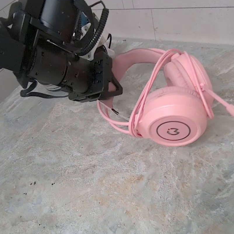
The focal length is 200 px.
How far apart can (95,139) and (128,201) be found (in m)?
0.164

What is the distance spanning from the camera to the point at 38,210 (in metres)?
0.377

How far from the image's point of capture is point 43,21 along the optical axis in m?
0.286

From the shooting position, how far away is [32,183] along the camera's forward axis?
0.426 metres

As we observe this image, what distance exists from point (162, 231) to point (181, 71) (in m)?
0.244

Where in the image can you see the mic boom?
(233, 109)

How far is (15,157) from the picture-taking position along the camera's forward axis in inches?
19.64

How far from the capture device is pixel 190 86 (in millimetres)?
318

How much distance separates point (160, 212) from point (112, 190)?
9.6cm

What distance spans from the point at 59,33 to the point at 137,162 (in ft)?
0.765

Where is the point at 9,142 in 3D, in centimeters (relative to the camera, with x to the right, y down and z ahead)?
(-28.1, 6.7, 54.5)

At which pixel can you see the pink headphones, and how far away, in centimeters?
[174,124], 29.6 centimeters

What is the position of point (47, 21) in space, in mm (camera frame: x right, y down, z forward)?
(-88, -113, 287)

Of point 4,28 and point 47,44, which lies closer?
point 4,28

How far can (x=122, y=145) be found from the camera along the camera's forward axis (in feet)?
1.350

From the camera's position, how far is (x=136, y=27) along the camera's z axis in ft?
2.252

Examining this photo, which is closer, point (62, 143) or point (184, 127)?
point (184, 127)

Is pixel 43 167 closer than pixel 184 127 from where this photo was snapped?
No

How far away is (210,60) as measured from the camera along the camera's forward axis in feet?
1.612
